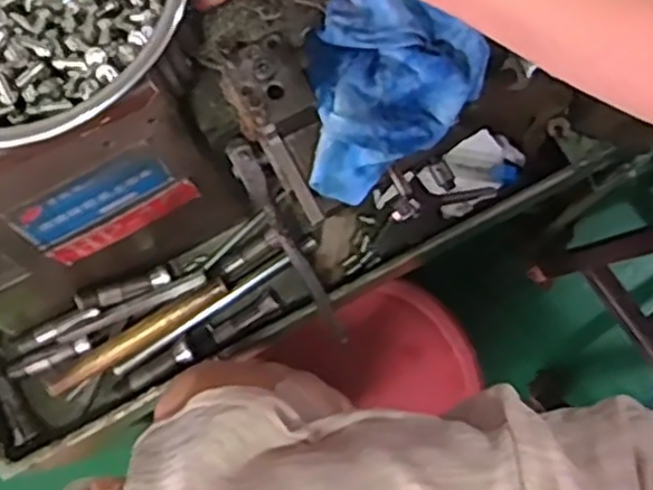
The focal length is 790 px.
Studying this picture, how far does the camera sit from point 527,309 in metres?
1.339

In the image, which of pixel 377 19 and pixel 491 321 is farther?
pixel 491 321

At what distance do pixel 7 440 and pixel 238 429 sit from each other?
0.271m

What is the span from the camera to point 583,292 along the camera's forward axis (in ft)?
4.252

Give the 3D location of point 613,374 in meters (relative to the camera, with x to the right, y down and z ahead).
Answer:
(0.453, 0.204, 1.236)

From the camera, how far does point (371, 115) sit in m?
0.460

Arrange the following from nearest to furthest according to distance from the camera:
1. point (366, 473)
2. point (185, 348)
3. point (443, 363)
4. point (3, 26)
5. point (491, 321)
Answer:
point (3, 26) < point (366, 473) < point (185, 348) < point (443, 363) < point (491, 321)

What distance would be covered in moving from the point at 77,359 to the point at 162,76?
0.299m

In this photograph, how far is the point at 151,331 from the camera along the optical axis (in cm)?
65.4

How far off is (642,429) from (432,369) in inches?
20.34

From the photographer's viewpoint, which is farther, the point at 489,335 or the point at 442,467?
the point at 489,335

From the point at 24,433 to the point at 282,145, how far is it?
0.358 metres

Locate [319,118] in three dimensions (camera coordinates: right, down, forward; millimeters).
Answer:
(-4, -75, 467)

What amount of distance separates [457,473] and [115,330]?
0.345 meters

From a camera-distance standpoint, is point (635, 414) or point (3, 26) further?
point (635, 414)

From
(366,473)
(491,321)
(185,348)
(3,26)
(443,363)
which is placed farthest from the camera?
(491,321)

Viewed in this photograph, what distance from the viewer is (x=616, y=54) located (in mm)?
350

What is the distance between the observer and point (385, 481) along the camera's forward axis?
0.438 metres

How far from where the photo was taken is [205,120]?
58.3cm

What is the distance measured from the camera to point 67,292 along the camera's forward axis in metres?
0.649

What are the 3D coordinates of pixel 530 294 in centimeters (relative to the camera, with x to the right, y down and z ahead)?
(34.7, 8.4, 133.2)

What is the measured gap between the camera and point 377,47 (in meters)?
0.466

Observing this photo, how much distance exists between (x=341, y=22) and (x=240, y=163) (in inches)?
5.34
